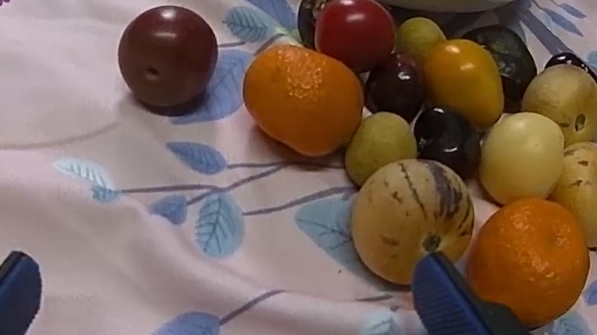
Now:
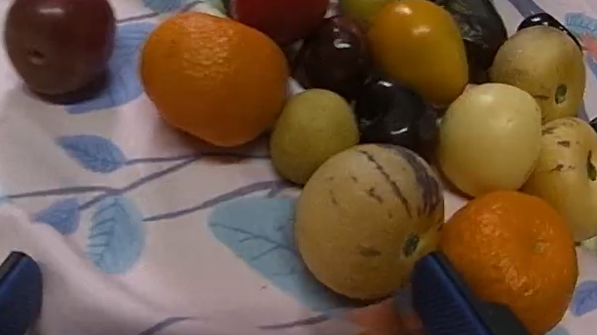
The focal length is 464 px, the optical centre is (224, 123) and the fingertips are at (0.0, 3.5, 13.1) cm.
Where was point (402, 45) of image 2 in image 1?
[451, 78]
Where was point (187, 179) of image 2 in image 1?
[278, 182]
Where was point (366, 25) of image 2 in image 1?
[422, 61]
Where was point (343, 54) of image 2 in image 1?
[406, 85]
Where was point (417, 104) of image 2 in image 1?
[465, 128]
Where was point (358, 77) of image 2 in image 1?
[417, 104]
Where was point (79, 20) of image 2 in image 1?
[190, 45]
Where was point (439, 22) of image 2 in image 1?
[481, 60]
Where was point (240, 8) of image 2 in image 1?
[322, 43]
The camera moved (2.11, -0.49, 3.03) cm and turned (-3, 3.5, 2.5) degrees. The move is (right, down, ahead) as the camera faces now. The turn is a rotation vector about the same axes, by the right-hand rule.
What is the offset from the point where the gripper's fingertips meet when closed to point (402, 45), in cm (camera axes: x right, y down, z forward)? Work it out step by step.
In image 1: (451, 78)
Lens distortion: too large to triangulate
Depth by eye ≈ 14.9 cm
Right of the camera ≈ 6.1 cm
Down from the camera ≈ -2.7 cm
Offset = (right, down, depth) - fingertips = (6.1, -2.7, 14.9) - (0.0, 3.5, 13.1) = (6.1, -6.2, 1.8) cm
Would the fingertips close on that exact spot? no
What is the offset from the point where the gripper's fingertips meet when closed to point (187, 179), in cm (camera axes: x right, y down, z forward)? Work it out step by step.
In image 1: (278, 182)
Lens distortion: small
Corrected for the turn = (278, 182) rotated by (3, -3.5, -2.5) degrees = (251, 155)
Parallax in x = 251 - 187 = 64 px
Pixels from centre = 251 - 224 = 27 px
Depth = (focal length × move right - pixels from centre × move ahead) / parallax = (464 × 2.11 - 27 × 3.03) / 64 = (979.04 - 81.81) / 64 = 897.23 / 64 = 14.0 cm
Right of the camera = (x - centre x) × depth / focal length = (187 - 224) × 14.0 / 464 = -1.1 cm
Down from the camera = (y - centre y) × depth / focal length = (179 - 123) × 14.0 / 464 = 1.7 cm
Offset = (right, down, depth) - fingertips = (-1.1, 1.7, 14.0) - (0.0, 3.5, 13.1) = (-1.1, -1.8, 0.9) cm
Would the fingertips close on that exact spot? maybe
